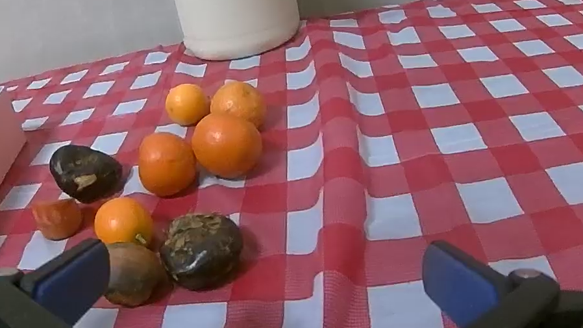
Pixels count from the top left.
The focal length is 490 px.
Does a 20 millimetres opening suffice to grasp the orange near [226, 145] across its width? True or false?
false
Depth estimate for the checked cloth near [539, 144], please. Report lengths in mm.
264
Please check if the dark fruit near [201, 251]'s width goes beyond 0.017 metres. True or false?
true
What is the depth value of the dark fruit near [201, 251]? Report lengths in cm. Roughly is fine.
22
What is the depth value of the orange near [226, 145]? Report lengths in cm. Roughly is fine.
29
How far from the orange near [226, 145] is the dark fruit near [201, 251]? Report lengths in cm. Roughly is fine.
8
